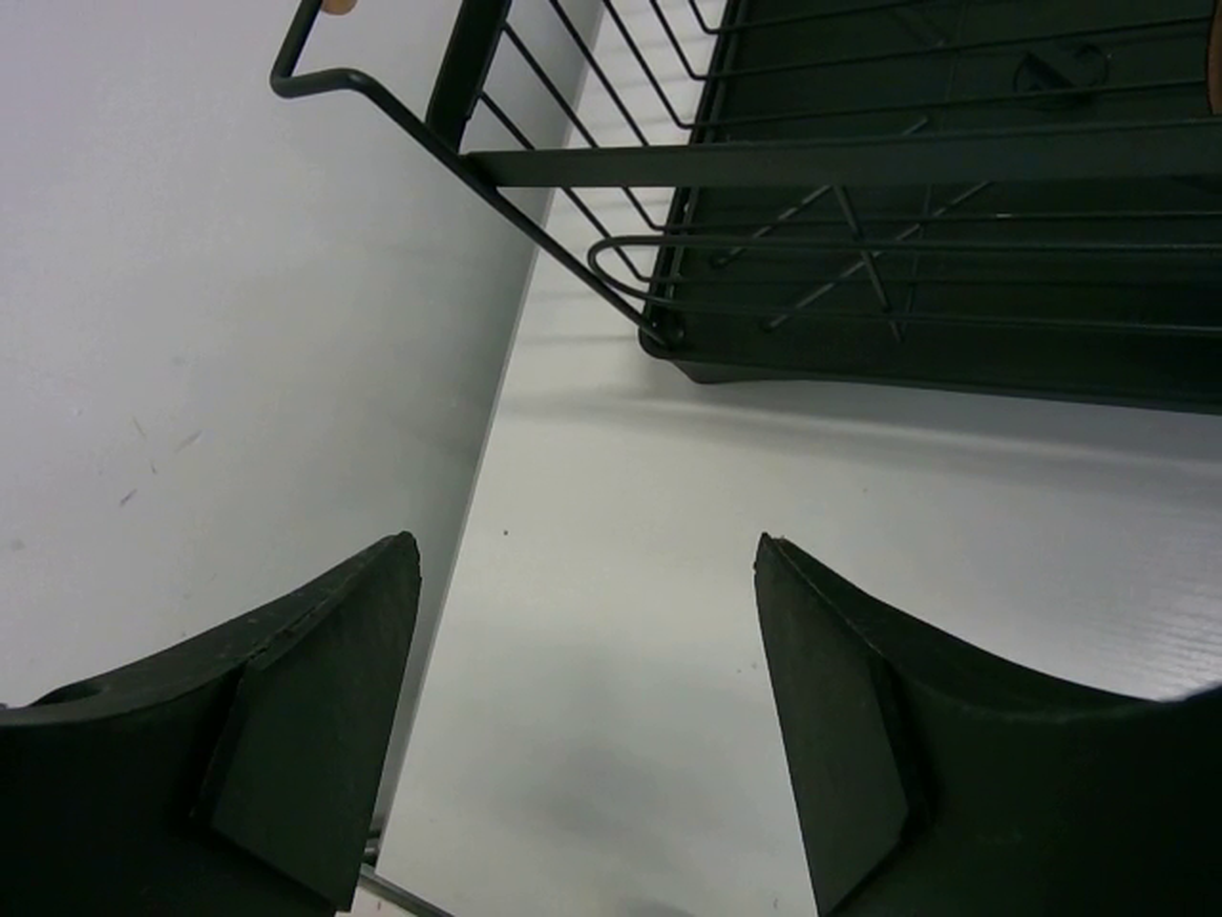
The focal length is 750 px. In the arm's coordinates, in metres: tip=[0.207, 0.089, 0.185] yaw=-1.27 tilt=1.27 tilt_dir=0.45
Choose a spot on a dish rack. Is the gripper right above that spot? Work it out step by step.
Dish rack: pixel (860, 161)
Going straight down, the gripper lands at: (809, 648)
Gap right in the picture ≈ 0.063 m
Gap up in the picture ≈ 0.077 m
Picture right, in the arm's axes = (cos(yaw), sin(yaw)) = (cos(-1.27), sin(-1.27)) = (0.296, -0.955)
Picture up, in the arm's axes = (-sin(yaw), cos(yaw)) = (0.955, 0.296)
Move = gap right × picture right + gap up × picture up = 0.063 × (0.296, -0.955) + 0.077 × (0.955, 0.296) = (0.092, -0.037) m
Target = tip + move = (0.207, 0.089) + (0.092, -0.037) = (0.299, 0.052) m
Distance to move = √(0.092² + (-0.037)²) = 0.099 m
Lined up (within 0.02 m)? 0.099 ≥ 0.02, so no
